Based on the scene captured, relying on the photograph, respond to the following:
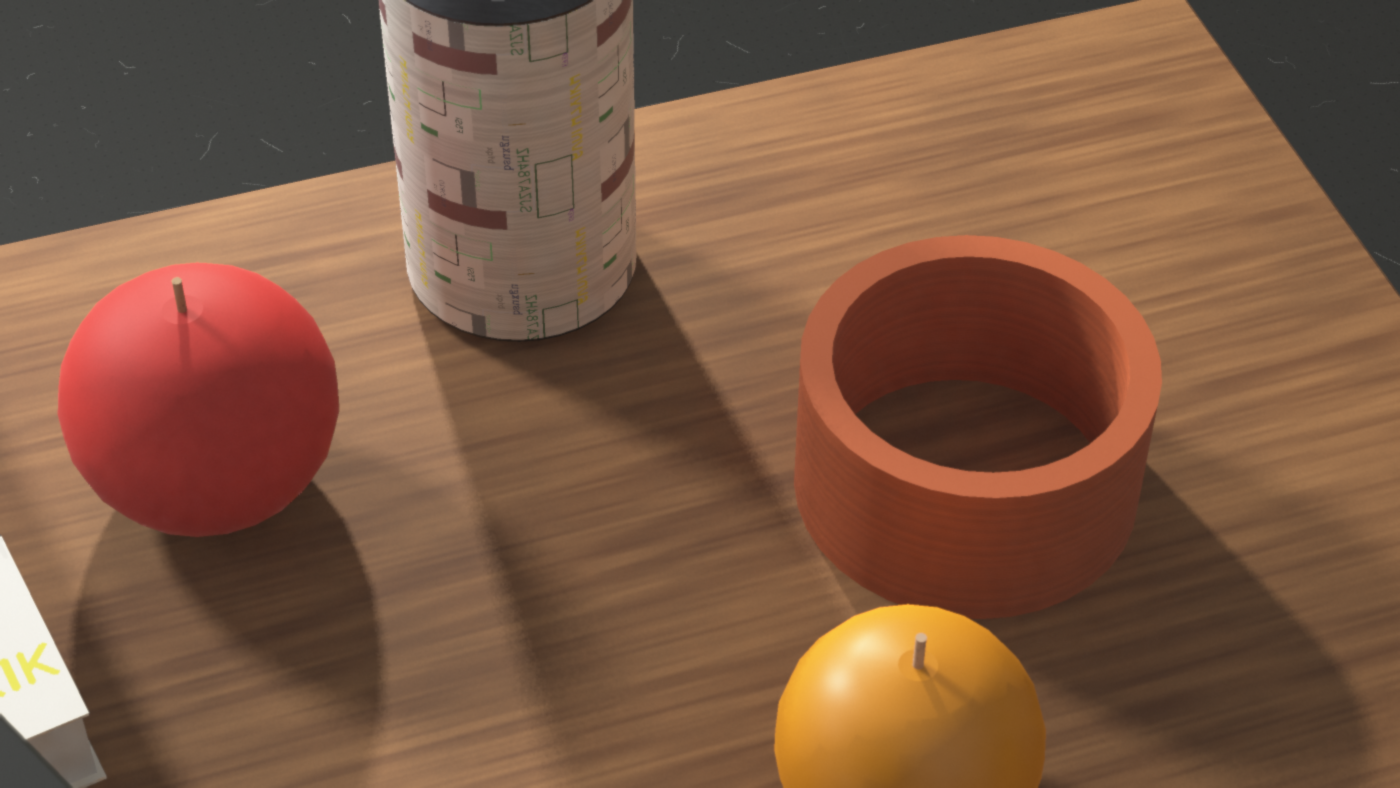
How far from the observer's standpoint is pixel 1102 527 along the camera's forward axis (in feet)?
2.195

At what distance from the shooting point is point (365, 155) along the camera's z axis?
5.961 ft

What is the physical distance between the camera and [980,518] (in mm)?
649

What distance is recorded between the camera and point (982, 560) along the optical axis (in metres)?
0.660

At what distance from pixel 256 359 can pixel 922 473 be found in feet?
0.549

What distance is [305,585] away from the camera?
0.684 m

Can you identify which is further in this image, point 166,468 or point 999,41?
point 999,41

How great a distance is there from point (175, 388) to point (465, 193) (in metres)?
0.099

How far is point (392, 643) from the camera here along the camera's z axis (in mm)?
671

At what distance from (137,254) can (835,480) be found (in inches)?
9.05

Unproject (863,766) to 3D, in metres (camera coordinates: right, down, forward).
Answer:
(0.036, 0.083, 0.588)

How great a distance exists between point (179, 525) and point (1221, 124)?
344 mm

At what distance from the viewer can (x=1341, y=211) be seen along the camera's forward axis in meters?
1.786

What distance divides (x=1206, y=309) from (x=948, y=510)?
145 mm

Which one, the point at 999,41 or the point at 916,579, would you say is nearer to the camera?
the point at 916,579

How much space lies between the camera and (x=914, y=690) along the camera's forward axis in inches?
23.28

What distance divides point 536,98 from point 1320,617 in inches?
9.51

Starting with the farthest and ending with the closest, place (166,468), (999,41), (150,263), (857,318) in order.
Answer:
(999,41), (150,263), (857,318), (166,468)

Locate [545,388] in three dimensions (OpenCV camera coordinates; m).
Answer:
(-0.043, -0.002, 0.732)

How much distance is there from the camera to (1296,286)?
0.761 m

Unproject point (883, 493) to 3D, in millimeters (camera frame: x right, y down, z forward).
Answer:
(45, 25, 654)

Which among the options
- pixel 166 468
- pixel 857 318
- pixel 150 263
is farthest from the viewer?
pixel 150 263

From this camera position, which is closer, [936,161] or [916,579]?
[916,579]
